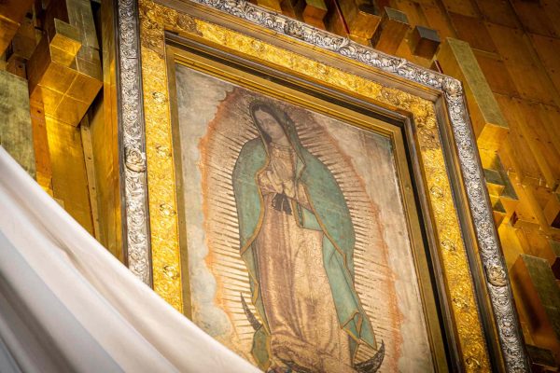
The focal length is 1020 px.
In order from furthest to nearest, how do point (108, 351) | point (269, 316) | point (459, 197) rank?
1. point (459, 197)
2. point (269, 316)
3. point (108, 351)

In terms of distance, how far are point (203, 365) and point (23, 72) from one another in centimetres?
176

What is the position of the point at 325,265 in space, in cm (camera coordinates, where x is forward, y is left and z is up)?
(391, -17, -30)

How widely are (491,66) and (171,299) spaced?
136 inches

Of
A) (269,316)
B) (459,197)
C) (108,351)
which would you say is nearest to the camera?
(108,351)

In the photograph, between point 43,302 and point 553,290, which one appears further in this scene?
point 553,290

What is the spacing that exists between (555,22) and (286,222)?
149 inches

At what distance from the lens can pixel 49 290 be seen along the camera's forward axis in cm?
276

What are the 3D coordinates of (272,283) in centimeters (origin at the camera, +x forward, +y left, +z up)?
(371, 3, -35)

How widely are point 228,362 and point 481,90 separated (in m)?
2.74

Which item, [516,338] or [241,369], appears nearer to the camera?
[241,369]

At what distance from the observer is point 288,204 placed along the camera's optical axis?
3996mm

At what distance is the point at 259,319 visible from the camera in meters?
3.59

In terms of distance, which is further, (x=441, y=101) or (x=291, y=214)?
(x=441, y=101)

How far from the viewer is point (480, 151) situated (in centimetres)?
505

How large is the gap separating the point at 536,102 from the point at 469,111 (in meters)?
1.39

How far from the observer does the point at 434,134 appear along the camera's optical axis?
4688 mm

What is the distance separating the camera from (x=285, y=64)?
4.46 meters

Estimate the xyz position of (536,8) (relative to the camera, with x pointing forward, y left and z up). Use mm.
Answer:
(7023, -1772, 1230)

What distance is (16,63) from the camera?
13.6ft

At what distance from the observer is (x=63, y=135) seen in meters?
3.94

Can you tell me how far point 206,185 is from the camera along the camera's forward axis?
3.80 metres

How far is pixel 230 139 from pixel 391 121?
3.14 ft
